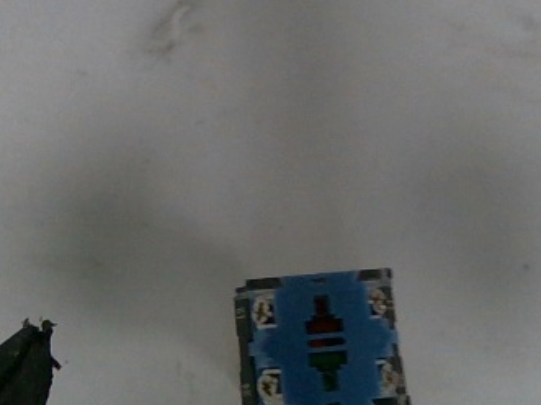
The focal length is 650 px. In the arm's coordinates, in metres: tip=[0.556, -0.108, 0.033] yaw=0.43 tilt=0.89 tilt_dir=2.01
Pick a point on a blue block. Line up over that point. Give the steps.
Blue block: at (322, 343)
Where the gripper would land: (289, 358)
Error right in the picture ≈ 0.007 m
Error up in the picture ≈ 0.003 m
Picture right, in the arm's axes = (cos(yaw), sin(yaw)) = (cos(0.43), sin(0.43)) = (0.909, 0.417)
Picture up, in the arm's axes = (-sin(yaw), cos(yaw)) = (-0.417, 0.909)
Move = error right × picture right + error up × picture up = 0.007 × (0.909, 0.417) + 0.003 × (-0.417, 0.909) = (0.005, 0.006) m
Goal = tip + move = (0.556, -0.108) + (0.005, 0.006) = (0.561, -0.102) m
Distance to move = √(0.005² + 0.006²) = 0.008 m
Lined up before the move (within 0.02 m)? 0.008 < 0.02, so yes
